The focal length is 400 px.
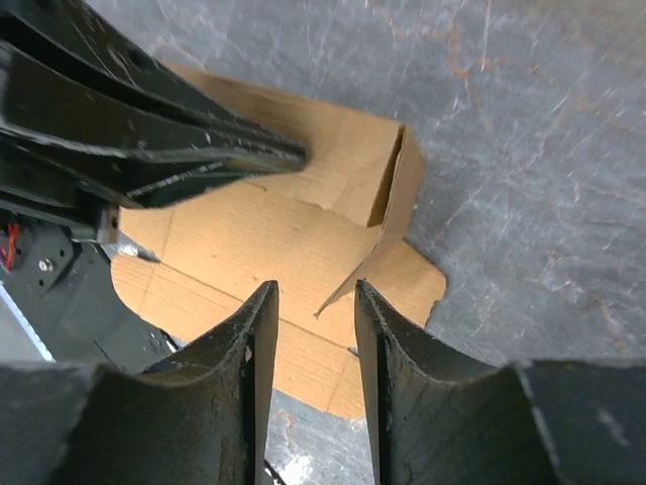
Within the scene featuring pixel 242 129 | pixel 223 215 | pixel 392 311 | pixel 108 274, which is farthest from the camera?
pixel 108 274

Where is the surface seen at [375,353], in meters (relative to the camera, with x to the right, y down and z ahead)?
(0.014, 0.028, 0.099)

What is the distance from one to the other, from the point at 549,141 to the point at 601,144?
2.6 centimetres

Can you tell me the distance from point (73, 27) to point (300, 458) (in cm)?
29.7

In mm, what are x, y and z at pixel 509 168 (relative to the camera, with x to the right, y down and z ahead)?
(115, -46, 239)

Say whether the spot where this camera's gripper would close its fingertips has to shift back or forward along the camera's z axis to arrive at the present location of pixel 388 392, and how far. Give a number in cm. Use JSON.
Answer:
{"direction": "back", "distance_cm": 6.6}

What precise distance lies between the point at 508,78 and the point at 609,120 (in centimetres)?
6.1

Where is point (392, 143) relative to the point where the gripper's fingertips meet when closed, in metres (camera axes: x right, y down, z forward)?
(0.034, -0.062, 0.026)

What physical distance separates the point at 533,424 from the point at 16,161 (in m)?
0.145

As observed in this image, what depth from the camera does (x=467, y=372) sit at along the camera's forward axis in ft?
0.225

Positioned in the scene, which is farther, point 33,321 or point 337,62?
point 33,321

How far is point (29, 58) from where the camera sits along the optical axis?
103mm

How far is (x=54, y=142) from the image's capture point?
111mm

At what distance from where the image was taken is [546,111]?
23.1cm

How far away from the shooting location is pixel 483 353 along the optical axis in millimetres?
250

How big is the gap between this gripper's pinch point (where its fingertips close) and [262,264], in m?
0.154

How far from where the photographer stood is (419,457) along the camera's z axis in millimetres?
65

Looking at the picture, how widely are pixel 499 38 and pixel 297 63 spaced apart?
0.132 m

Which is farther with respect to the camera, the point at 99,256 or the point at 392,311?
the point at 99,256

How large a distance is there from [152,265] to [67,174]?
20.6 cm

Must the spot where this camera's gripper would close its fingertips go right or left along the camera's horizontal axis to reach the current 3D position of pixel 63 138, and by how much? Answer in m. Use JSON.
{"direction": "left", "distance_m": 0.072}

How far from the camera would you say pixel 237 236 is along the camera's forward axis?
0.303 m

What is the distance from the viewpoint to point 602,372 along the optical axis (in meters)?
0.034

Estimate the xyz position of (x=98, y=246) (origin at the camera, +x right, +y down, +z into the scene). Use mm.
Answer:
(-201, 3, 354)

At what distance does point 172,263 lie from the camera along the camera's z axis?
325 mm

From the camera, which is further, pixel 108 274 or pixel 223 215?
pixel 108 274

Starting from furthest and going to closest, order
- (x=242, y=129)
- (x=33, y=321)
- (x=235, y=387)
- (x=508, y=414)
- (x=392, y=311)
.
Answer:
(x=33, y=321), (x=242, y=129), (x=392, y=311), (x=235, y=387), (x=508, y=414)
